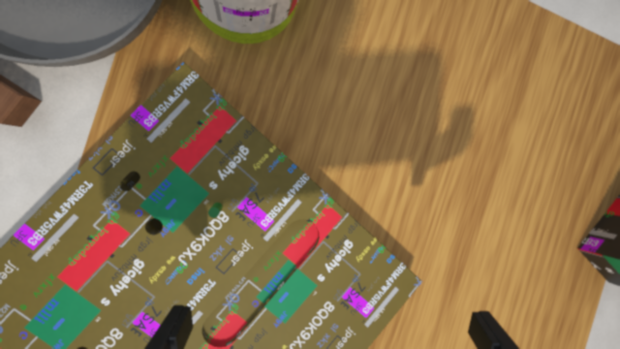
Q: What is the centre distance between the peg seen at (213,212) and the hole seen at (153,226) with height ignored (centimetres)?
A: 3.0
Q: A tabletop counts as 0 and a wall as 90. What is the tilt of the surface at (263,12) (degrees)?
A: 90
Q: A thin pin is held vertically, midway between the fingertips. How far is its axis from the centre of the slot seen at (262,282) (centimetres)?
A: 2.3
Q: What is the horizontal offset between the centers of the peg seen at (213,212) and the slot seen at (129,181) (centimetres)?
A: 4.1
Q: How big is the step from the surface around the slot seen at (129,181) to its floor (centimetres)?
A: 1.0
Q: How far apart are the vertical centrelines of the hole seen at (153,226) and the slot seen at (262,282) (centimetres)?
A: 5.8
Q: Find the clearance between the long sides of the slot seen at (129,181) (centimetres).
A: 0.6
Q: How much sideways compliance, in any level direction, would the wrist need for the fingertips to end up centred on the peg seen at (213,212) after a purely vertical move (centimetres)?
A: 5.7
